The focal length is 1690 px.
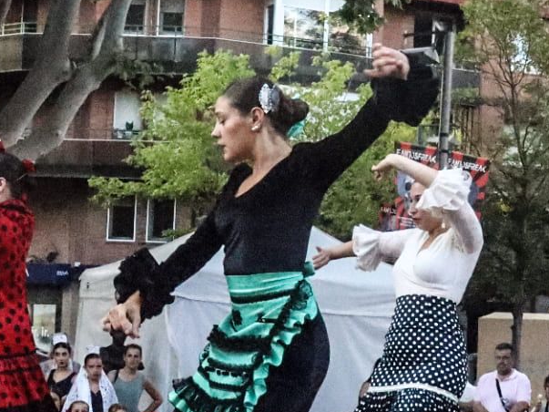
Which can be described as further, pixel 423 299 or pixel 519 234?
pixel 519 234

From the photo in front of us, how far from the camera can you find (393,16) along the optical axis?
4347 centimetres

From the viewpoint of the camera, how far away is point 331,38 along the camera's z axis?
43.0 meters

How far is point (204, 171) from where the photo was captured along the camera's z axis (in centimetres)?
3775

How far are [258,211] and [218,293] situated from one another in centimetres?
1114

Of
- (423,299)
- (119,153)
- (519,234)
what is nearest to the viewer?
(423,299)

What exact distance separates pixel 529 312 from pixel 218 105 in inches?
1301

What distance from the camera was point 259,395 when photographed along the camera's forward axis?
17.6ft

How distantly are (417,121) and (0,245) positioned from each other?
267 centimetres

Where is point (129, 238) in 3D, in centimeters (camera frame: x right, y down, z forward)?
(-386, 87, 4588)

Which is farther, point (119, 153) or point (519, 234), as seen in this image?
point (119, 153)

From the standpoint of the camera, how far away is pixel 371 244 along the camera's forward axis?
789 centimetres

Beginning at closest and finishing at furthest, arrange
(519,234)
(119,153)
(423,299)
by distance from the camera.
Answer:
(423,299) → (519,234) → (119,153)

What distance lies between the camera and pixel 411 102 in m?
5.40

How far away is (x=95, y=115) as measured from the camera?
4506cm

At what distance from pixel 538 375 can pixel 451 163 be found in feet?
39.3

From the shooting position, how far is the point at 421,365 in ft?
24.8

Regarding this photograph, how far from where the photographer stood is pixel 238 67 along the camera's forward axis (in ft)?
127

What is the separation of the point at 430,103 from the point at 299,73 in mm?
36155

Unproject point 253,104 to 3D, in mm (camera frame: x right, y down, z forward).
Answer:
(-67, -335, 5650)

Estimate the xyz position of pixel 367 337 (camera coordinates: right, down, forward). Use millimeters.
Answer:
(885, 1255, 16135)

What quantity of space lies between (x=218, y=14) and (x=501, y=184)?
14.1 meters
